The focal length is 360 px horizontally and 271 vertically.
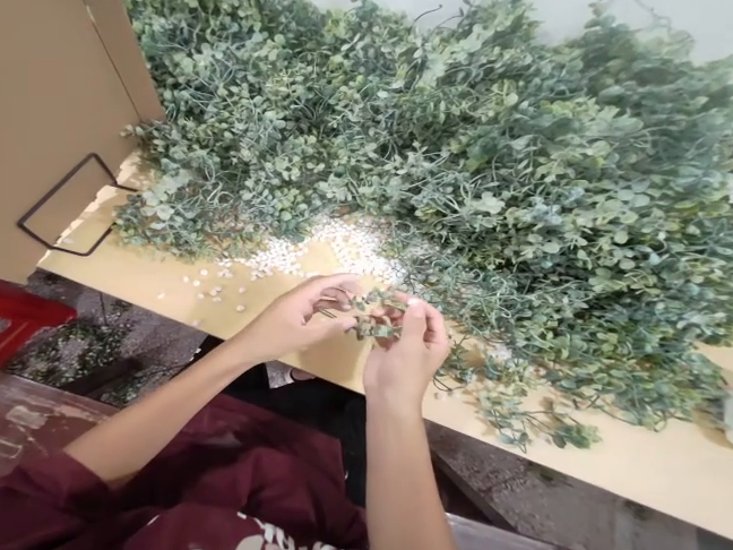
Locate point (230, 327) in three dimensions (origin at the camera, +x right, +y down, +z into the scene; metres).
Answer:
(-0.166, 0.084, 0.420)

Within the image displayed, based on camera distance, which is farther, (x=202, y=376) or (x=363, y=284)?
(x=363, y=284)

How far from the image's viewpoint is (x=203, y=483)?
0.38m

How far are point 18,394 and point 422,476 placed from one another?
62.6 centimetres

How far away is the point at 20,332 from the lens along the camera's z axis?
2.773ft

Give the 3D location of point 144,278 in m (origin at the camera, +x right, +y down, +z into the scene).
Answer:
(-0.286, 0.007, 0.419)

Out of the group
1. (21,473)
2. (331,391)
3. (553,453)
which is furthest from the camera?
(331,391)

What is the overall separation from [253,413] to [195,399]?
0.667 ft

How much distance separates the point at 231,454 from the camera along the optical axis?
0.44 metres

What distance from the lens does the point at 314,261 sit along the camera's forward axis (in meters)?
0.49

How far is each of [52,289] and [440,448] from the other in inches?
55.82

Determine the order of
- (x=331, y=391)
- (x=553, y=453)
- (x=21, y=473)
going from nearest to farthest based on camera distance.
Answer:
(x=21, y=473) → (x=553, y=453) → (x=331, y=391)

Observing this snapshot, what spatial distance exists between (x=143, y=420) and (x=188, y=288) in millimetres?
192

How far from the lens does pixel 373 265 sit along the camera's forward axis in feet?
1.68

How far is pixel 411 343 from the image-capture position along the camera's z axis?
360 millimetres

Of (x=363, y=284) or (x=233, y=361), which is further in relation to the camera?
(x=363, y=284)

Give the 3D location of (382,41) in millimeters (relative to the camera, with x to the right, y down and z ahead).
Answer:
(21, -425, 468)

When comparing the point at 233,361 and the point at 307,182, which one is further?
the point at 307,182

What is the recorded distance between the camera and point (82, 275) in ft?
1.32

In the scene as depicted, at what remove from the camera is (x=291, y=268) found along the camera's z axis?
47.6 centimetres

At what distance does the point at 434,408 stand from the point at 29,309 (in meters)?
1.10

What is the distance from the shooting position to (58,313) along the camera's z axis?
0.98 meters

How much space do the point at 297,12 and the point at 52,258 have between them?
0.57 metres
